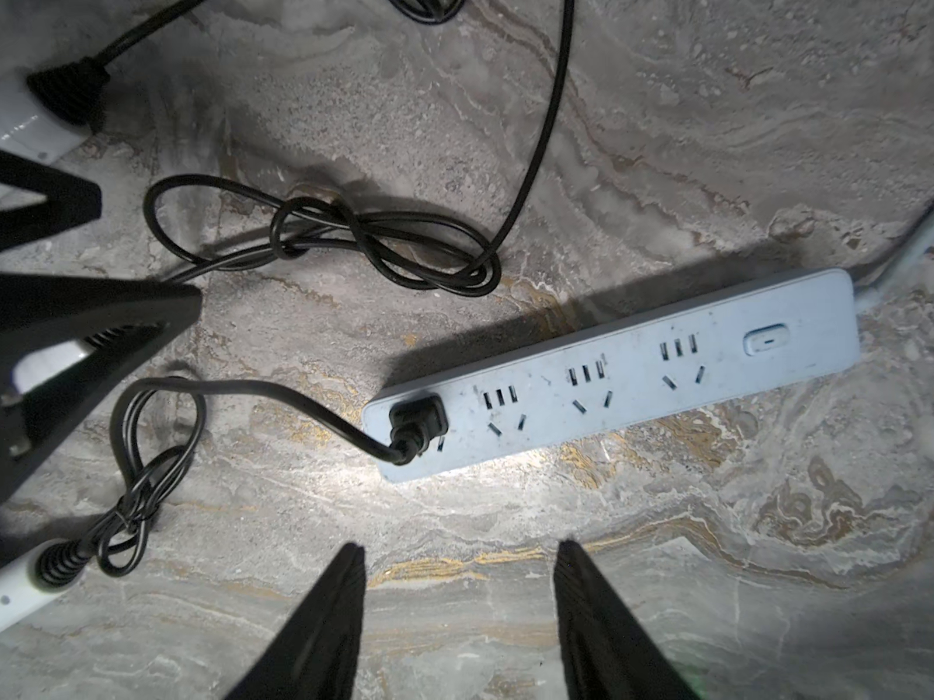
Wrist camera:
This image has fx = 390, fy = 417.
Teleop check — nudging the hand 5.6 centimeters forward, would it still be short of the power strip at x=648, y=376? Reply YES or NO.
YES

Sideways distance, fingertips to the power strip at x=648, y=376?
8.5 centimeters to the right

